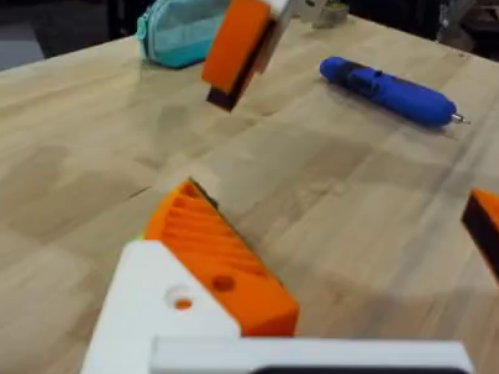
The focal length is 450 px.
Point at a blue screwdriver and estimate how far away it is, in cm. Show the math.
Position in the image: (390, 87)
Opposite edges: (325, 59), (455, 121)
Apparent span = sqrt((455 - 325)**2 + (121 - 59)**2) = 144 px
True span ~ 21.1 cm
Distance from the camera = focal length * true span / apparent span = 450 * 21.1 / 144 = 65.9 cm
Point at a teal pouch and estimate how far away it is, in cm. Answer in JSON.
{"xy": [184, 24], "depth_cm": 65.9}
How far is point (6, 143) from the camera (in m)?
0.476
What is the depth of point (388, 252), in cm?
41.3
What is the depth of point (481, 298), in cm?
38.2
